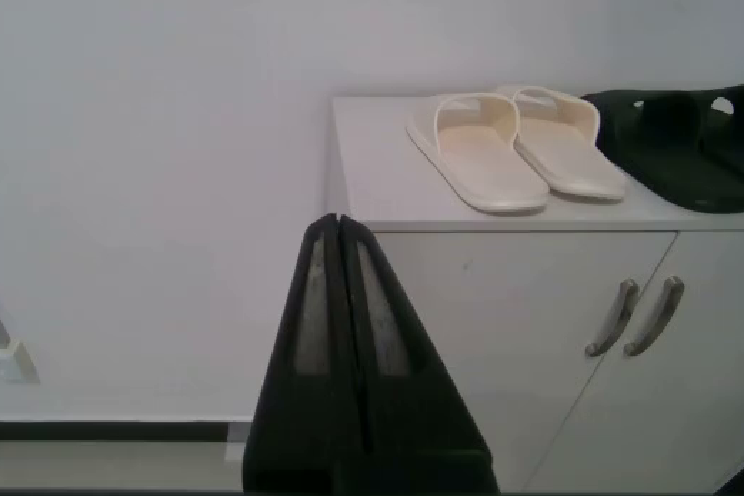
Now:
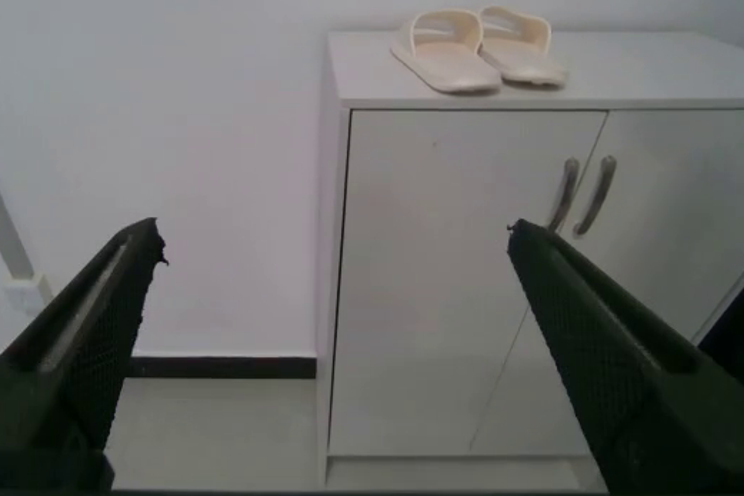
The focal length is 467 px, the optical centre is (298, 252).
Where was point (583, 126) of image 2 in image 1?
[647, 247]
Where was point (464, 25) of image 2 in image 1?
[496, 109]
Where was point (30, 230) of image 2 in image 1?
[4, 299]
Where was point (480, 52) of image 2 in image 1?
[516, 145]
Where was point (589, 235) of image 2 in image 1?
[643, 355]
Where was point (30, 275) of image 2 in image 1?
[5, 343]
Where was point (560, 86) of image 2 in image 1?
[619, 200]
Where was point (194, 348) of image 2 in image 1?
[186, 414]
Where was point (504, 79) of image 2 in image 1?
[552, 191]
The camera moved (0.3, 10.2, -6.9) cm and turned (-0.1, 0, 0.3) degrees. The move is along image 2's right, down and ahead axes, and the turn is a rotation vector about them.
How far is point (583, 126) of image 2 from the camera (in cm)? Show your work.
Same point in image 1: (647, 247)
Lens distortion: small
Without the rotation = (647, 247) rotated by (0.1, 0, -0.3) degrees = (647, 244)
Shift in y = 244 - 126 = 118 px
Pixels from centre = 244 - 252 = -8 px
Depth = (focal length * move down - pixels from centre * move ahead) / shift = (467 * 10.2 - (-8) * (-6.9)) / 118 = (4763.4 - 55.2) / 118 = 4708.2 / 118 = 39.9 cm
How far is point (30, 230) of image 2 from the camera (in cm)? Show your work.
Same point in image 1: (4, 299)
Lens distortion: small
Without the rotation = (4, 299) rotated by (0.1, 0, -0.3) degrees = (4, 300)
Shift in y = 300 - 230 = 70 px
Pixels from centre = 300 - 252 = 48 px
Depth = (focal length * move down - pixels from centre * move ahead) / shift = (467 * 10.2 - 48 * (-6.9)) / 70 = (4763.4 - (-331.2)) / 70 = 5094.6 / 70 = 72.8 cm
